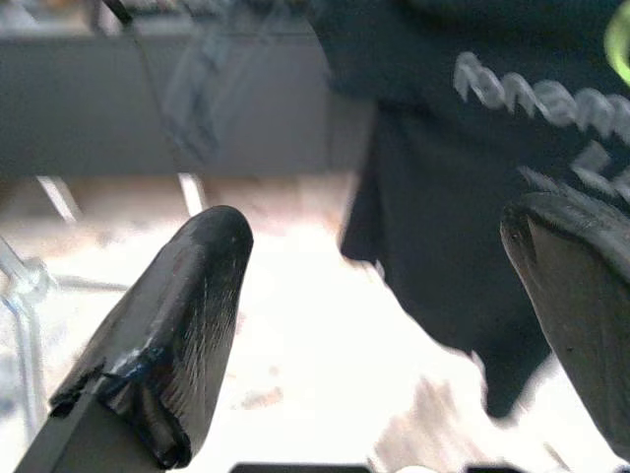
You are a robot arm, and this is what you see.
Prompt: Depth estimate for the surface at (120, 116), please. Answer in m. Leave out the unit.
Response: 0.895

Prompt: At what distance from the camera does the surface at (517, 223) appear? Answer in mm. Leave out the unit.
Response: 94

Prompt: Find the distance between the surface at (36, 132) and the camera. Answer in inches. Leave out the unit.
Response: 36.1

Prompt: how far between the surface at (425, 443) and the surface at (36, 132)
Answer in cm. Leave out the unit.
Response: 109.2

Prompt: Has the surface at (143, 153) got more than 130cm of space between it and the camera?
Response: no

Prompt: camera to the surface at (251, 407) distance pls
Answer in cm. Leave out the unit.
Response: 83.5

